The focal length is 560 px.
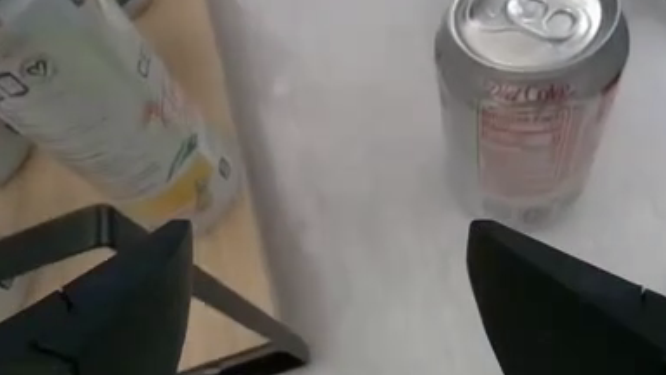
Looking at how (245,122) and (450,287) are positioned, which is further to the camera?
(245,122)

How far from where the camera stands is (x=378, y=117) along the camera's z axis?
329 millimetres

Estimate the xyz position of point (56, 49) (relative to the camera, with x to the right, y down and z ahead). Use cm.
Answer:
(-8.8, -4.4, 16.9)

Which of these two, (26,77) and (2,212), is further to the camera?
(2,212)

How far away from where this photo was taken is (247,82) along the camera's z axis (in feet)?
1.199

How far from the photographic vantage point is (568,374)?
8.1cm

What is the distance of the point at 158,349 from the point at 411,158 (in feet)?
0.785

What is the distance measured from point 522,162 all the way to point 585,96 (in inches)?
1.51

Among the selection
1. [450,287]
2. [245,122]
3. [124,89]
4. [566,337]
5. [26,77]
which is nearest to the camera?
[566,337]

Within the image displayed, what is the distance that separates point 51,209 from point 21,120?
0.415 ft

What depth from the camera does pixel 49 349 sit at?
0.058 meters

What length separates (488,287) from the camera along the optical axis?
10.2cm

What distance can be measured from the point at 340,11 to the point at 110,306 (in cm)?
34.0

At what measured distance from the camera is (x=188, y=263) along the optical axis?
97 millimetres

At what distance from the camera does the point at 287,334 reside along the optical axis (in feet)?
0.811

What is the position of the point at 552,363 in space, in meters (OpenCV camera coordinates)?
(0.031, 0.025, 0.084)

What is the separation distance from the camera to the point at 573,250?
0.268 m

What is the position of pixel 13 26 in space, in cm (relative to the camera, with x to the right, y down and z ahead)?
(-9.5, -4.8, 15.6)

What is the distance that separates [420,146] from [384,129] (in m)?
0.024

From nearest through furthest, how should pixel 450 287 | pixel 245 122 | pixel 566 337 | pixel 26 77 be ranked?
pixel 566 337, pixel 26 77, pixel 450 287, pixel 245 122

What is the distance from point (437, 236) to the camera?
285 mm

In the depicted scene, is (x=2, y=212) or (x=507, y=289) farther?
(x=2, y=212)

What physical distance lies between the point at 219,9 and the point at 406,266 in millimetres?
245
